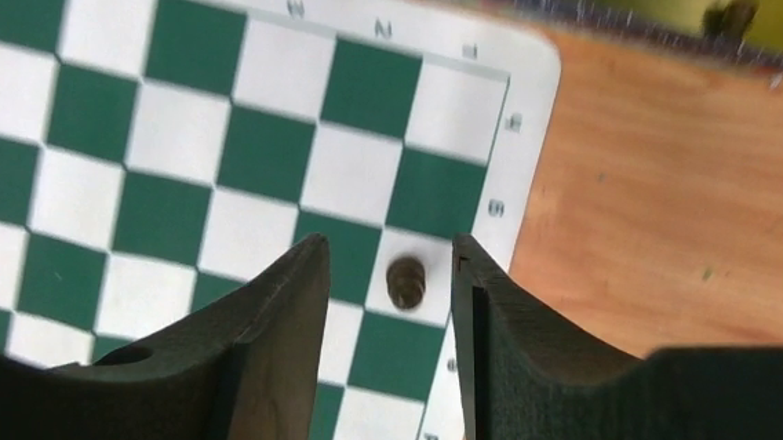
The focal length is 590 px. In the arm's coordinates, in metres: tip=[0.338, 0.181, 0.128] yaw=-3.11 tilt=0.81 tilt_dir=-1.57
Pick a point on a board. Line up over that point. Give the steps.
Board: at (192, 104)
Where the gripper would land: (390, 205)
Gap right in the image ≈ -0.084 m
Gap up in the image ≈ 0.042 m
Image right, in the arm's axes = (cos(yaw), sin(yaw)) = (cos(-3.11), sin(-3.11)) = (-1.000, -0.032)
Image up, in the arm's axes = (-sin(yaw), cos(yaw)) = (0.032, -1.000)
Move = gap right * image right + gap up * image up = -0.084 * (-1.000, -0.032) + 0.042 * (0.032, -1.000) = (0.085, -0.039) m
Goal = tip + move = (0.338, 0.181) + (0.085, -0.039) = (0.423, 0.142) m
Distance to move = sqrt(0.085^2 + (-0.039)^2) = 0.094 m
Lined up to begin with (within 0.02 m)? 0.094 >= 0.02, so no
